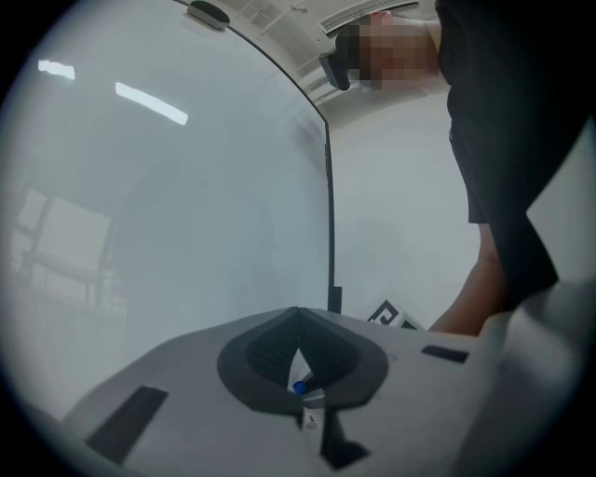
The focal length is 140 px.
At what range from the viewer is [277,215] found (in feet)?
0.695

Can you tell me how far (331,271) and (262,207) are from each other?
19.3 cm

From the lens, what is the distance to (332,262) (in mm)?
296

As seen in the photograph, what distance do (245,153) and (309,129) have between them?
0.259 metres

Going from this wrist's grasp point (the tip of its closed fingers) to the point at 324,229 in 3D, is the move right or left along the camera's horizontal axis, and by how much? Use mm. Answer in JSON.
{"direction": "right", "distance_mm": 49}

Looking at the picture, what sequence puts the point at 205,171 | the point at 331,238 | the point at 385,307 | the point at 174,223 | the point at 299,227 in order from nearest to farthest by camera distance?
1. the point at 174,223
2. the point at 205,171
3. the point at 385,307
4. the point at 299,227
5. the point at 331,238

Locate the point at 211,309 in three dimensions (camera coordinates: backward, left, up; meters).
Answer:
(-0.123, 0.089, -0.073)

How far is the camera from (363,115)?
104.2cm

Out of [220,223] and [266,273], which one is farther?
[266,273]

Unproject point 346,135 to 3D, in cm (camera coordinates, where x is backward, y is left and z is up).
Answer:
(-109.2, -45.2, 95.5)

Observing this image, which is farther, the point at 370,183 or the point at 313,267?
the point at 370,183

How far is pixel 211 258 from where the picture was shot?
5.22 inches

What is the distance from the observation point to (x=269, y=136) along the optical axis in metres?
0.215

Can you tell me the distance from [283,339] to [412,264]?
792 millimetres

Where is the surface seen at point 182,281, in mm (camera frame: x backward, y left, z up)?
(-106, 108, -40)

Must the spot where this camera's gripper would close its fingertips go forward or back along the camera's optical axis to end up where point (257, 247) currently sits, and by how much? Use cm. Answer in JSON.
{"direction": "forward", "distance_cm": 6.9}

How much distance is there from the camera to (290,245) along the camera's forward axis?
223mm

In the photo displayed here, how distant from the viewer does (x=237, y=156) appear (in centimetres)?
16.6

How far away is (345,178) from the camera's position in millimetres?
987

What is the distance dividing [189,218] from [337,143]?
1415 millimetres

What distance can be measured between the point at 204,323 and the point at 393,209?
93.8cm

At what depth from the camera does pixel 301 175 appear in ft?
0.885

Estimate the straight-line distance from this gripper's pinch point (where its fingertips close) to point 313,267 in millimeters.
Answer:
148

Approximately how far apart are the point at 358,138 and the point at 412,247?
999 mm

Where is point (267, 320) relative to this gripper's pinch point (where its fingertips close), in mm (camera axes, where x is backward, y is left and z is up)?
(27, 28, 1)

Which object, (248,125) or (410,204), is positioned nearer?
(248,125)

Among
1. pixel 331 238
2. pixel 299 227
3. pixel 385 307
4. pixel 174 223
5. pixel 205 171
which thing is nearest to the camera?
pixel 174 223
